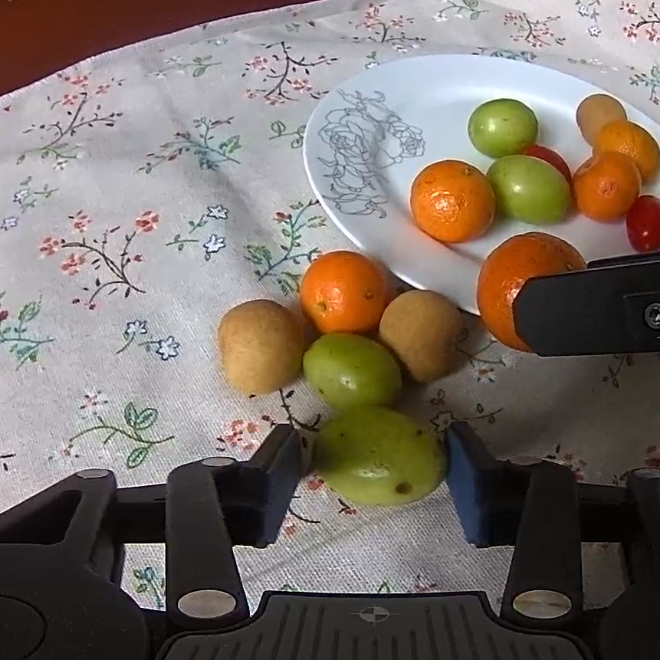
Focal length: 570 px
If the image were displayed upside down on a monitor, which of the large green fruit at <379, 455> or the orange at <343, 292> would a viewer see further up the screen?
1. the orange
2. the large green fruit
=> 2
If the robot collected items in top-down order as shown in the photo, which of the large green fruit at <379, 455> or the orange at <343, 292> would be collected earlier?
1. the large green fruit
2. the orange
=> 2
